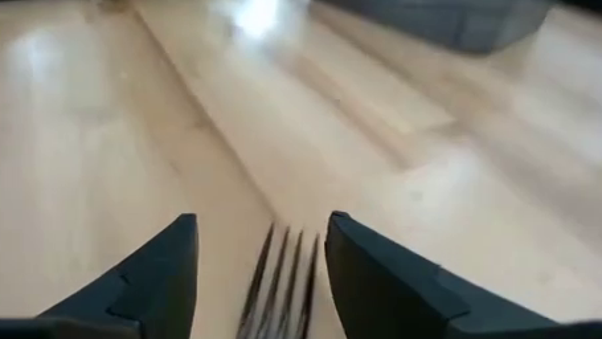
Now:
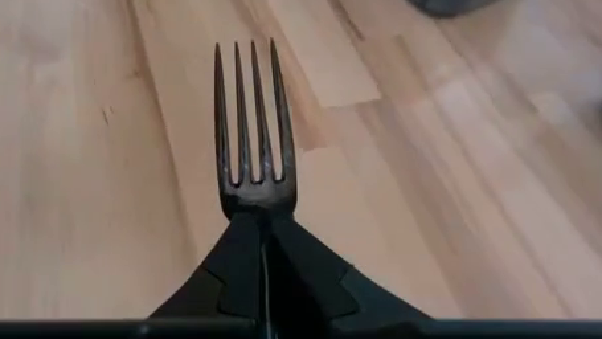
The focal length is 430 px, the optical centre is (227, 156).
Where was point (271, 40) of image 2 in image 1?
[323, 87]
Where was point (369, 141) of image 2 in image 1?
[464, 155]
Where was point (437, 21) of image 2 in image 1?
[474, 59]
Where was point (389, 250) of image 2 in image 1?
[548, 255]
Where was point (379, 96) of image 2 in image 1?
[452, 118]
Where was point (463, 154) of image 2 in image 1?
[567, 156]
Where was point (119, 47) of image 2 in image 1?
[172, 105]
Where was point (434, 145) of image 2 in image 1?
[532, 152]
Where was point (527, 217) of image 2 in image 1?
out of view
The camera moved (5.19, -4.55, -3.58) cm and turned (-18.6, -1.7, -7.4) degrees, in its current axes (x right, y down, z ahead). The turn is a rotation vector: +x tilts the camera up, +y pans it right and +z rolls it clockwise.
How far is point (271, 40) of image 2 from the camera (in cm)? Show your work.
Same point in image 1: (323, 87)
Lens distortion: small
Corrected for the turn = (323, 87) rotated by (18.6, 1.7, 7.4) degrees = (367, -54)
Disparity in x = 367 - 271 = 96 px
Pixels from centre = 367 - 227 = 140 px
Depth = (focal length * move right - pixels from centre * move ahead) / disparity = (430 * 5.19 - 140 * (-3.58)) / 96 = (2231.7 - (-501.2)) / 96 = 2732.9 / 96 = 28.5 cm
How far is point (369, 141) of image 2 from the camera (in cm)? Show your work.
Same point in image 1: (464, 155)
Lens distortion: small
Corrected for the turn = (464, 155) rotated by (18.6, 1.7, 7.4) degrees = (499, 44)
Disparity in x = 499 - 369 = 130 px
Pixels from centre = 499 - 227 = 272 px
Depth = (focal length * move right - pixels from centre * move ahead) / disparity = (430 * 5.19 - 272 * (-3.58)) / 130 = (2231.7 - (-973.76)) / 130 = 3205.46 / 130 = 24.7 cm
